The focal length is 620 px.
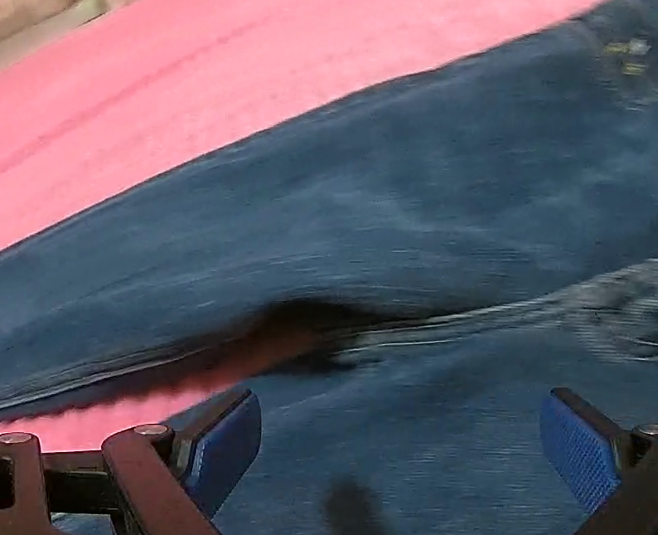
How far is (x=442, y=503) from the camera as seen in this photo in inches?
6.28

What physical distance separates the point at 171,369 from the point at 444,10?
0.373 meters

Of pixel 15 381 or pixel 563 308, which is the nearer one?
pixel 563 308

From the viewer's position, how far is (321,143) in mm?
331

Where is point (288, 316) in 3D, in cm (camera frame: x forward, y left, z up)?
(22.4, 1.5, -1.8)

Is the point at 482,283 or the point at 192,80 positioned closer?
the point at 482,283

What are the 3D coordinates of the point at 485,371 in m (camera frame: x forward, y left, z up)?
(0.185, -0.048, -0.032)

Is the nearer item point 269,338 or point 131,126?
point 269,338

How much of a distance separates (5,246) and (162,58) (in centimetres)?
32.2

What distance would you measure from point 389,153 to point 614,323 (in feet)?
0.513

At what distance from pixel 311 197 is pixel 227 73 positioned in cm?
27.4

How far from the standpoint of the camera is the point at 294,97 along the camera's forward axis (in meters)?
0.421

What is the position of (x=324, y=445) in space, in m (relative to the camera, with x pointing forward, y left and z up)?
(0.187, 0.002, -0.055)

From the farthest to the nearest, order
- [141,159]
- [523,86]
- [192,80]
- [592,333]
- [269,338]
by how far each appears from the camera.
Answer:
[192,80] → [141,159] → [523,86] → [269,338] → [592,333]

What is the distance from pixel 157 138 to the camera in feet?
1.509

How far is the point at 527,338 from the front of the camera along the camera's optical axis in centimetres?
18.7

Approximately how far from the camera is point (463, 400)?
0.592ft

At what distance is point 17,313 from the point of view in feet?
1.058

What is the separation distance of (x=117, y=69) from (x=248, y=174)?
1.499 ft

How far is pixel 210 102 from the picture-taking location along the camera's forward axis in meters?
0.479

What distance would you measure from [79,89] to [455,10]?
1.577 ft

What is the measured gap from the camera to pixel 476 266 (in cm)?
20.8

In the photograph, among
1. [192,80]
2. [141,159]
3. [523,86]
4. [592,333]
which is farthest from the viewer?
[192,80]
